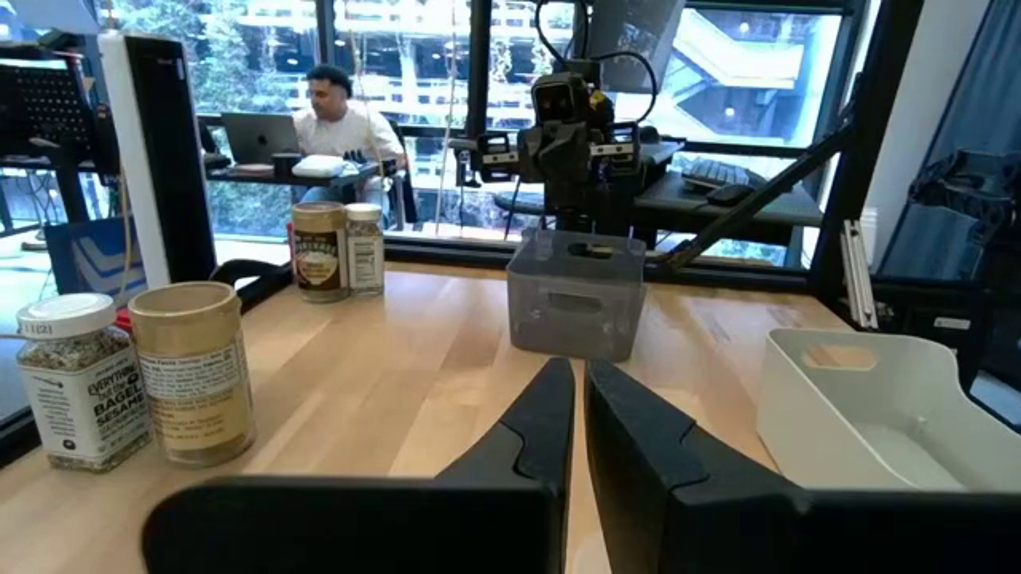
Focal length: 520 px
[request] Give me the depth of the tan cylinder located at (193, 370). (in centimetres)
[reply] Maybe 31.4cm.
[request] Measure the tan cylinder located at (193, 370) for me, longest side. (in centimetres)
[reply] Around 12.2cm long.
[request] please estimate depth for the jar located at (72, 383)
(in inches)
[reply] About 12.1in.
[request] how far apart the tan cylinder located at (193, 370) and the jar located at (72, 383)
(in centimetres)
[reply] About 7.0cm.
